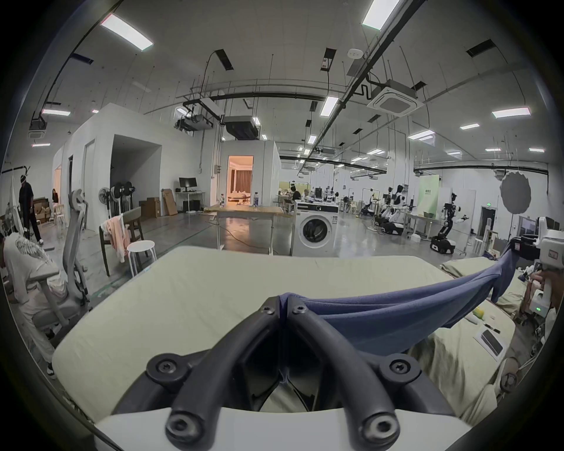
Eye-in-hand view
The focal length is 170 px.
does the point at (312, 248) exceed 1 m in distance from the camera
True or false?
True
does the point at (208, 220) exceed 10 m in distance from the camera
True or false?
False
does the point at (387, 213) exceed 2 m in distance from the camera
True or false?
True
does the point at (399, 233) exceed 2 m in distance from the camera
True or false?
True
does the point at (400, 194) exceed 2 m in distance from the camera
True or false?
True
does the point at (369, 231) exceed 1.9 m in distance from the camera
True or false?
True
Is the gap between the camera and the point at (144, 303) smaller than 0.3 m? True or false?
False
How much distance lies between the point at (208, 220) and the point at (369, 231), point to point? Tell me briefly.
It comes to 5.00 m.
